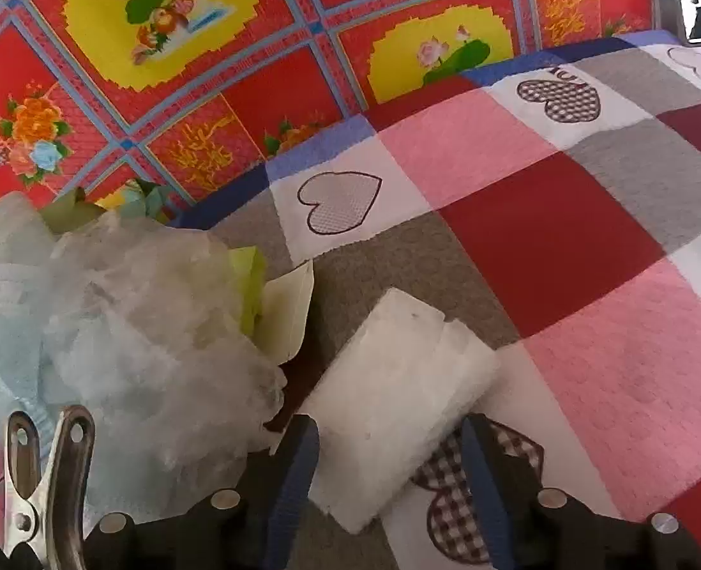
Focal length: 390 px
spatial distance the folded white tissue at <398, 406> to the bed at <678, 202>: 155 millimeters
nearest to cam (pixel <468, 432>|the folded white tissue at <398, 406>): pixel <468, 432>
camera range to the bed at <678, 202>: 130 millimeters
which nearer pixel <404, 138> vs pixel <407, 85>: pixel <404, 138>
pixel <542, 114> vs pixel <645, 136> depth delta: 35 millimeters
